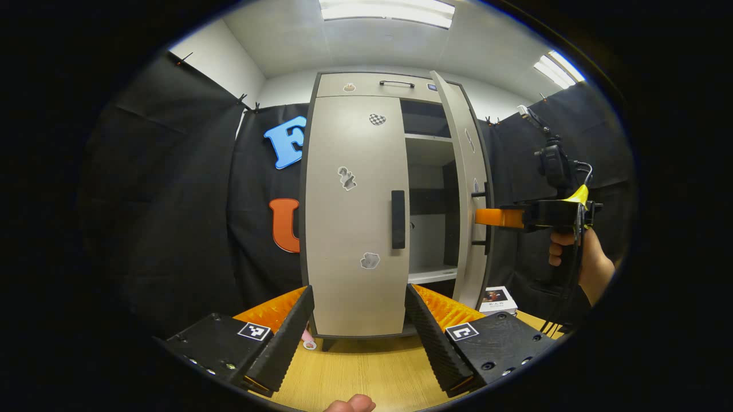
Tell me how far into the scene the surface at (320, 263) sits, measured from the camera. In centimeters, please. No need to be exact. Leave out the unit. 40
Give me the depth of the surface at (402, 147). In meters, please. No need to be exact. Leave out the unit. 0.42
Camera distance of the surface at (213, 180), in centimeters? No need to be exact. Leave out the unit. 63
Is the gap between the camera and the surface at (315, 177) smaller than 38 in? yep
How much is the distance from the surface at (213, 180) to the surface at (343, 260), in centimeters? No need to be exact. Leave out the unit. 74
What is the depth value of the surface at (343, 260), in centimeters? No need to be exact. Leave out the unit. 40
